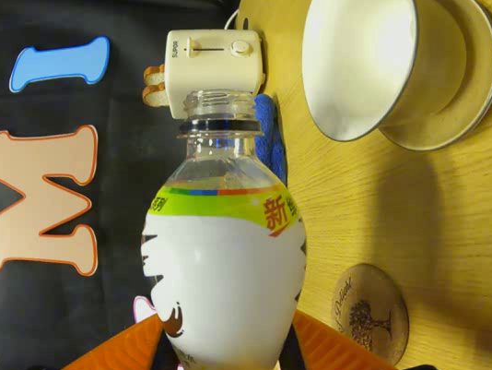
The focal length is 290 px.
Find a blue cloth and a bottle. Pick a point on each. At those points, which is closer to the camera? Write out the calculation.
Blue cloth: at (270, 145), depth ≈ 43.6 cm
Bottle: at (225, 226), depth ≈ 9.1 cm
Compare the depths: 9.1 < 43.6
Answer: bottle
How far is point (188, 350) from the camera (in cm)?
10.0
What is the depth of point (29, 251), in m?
0.636
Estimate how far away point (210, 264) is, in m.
0.090
